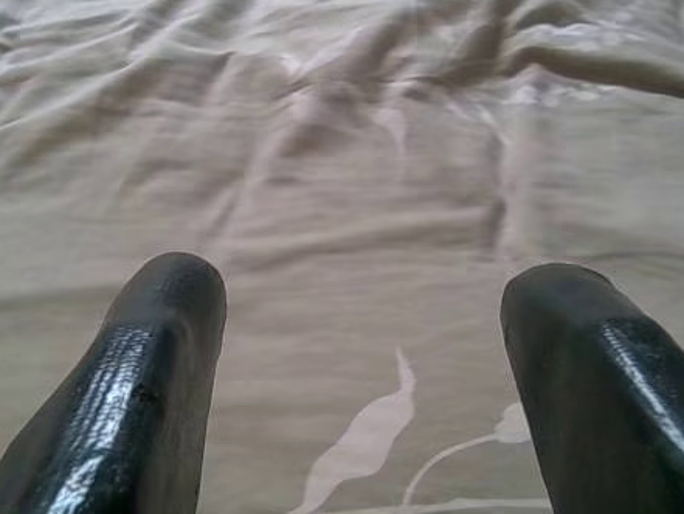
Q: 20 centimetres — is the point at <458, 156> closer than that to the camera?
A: No
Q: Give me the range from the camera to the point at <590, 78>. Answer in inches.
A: 13.8 inches
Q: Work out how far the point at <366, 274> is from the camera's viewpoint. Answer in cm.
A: 27.7 centimetres
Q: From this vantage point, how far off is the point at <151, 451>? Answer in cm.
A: 6.0 centimetres
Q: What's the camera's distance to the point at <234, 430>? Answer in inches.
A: 9.3 inches
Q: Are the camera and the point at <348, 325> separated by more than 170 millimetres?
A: Yes
